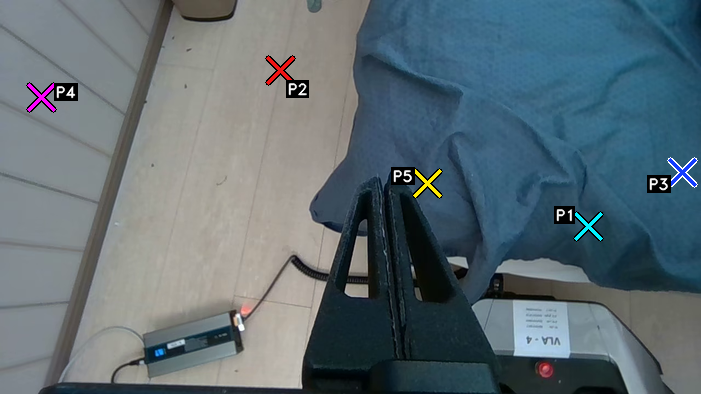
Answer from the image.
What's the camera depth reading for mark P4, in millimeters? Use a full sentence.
Mark P4 lies at roughly 544 millimeters from the camera.
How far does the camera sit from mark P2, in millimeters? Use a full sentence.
Mark P2 lies at roughly 824 millimeters from the camera.
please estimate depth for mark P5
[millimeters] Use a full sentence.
The estimated depth of mark P5 from the camera is 379 millimeters.
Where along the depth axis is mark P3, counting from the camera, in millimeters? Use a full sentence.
From the look of it, mark P3 is 376 millimeters from the camera.
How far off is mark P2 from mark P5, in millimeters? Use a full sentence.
The distance of mark P5 from mark P2 is about 579 millimeters.
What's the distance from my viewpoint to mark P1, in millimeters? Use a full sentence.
From the look of it, mark P1 is 388 millimeters from the camera.
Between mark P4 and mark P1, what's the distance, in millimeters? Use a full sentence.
The straight-line distance between mark P4 and mark P1 is 772 millimeters.
